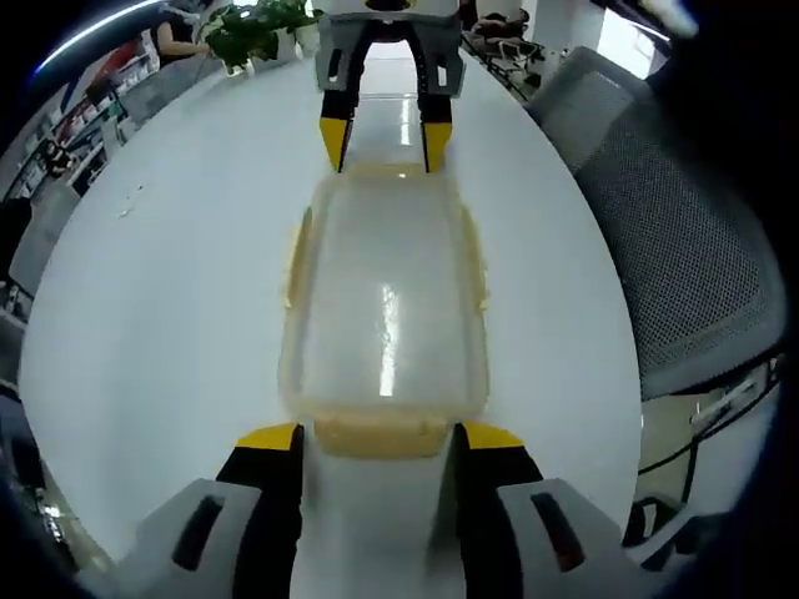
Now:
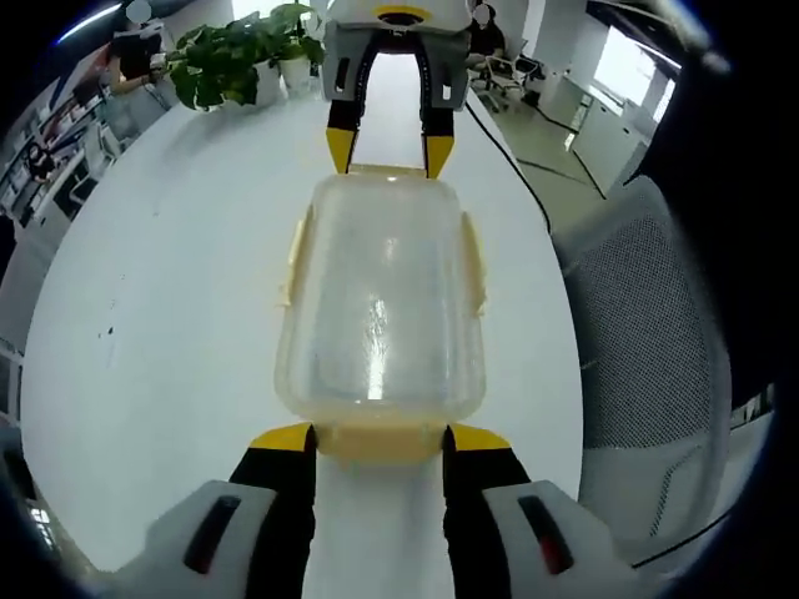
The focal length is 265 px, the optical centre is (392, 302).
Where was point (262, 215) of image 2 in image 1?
[290, 98]
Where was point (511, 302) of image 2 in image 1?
[487, 119]
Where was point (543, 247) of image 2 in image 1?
[515, 106]
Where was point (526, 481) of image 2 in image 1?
on the gripper
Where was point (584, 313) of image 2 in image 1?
[563, 145]
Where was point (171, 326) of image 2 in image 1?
[204, 157]
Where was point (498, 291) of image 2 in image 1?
[476, 114]
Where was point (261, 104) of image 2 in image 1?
[281, 60]
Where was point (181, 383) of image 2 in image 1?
[202, 180]
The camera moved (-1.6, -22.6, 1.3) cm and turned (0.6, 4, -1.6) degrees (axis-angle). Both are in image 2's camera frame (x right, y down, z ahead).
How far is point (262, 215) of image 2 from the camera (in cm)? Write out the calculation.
Match in image 1: (290, 98)
Lens distortion: too large to triangulate
Depth ≈ 29.1 cm
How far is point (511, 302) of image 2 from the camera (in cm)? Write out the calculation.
Match in image 1: (487, 119)
Lens distortion: too large to triangulate
Depth ≈ 25.8 cm
